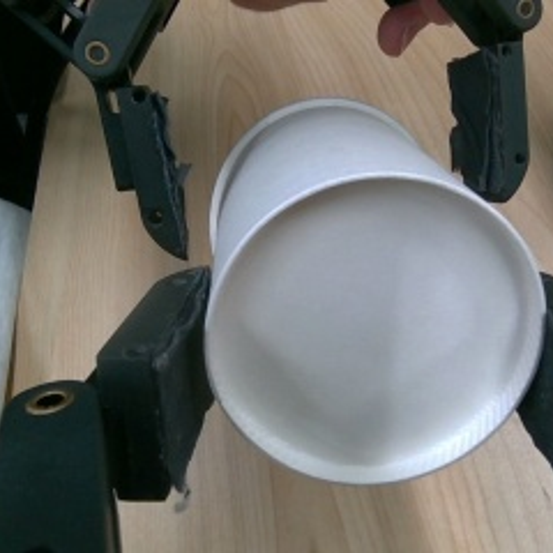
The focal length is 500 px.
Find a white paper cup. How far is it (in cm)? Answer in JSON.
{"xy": [379, 307], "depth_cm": 7.9}
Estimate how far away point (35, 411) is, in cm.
6.5
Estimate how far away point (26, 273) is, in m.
0.261
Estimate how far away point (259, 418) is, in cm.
8.3
